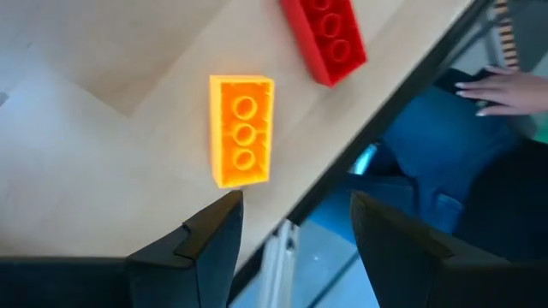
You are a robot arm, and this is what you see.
(1) From the camera's view, which side of the red block at (x=325, y=38) should I push, left or right, to slide it toward the orange block at (x=242, y=142)? Answer in JSON.
Solution: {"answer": "right"}
(2) Suppose each object is pasted where the other one was. Is the red block at (x=325, y=38) now to the left or right of the orange block at (x=242, y=142)? Answer in JSON.
Solution: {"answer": "left"}
(3) With scissors working down from the picture's top, which of the red block at (x=325, y=38) or the orange block at (x=242, y=142) do they reach first? Answer in JSON.
Solution: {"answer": "the red block"}
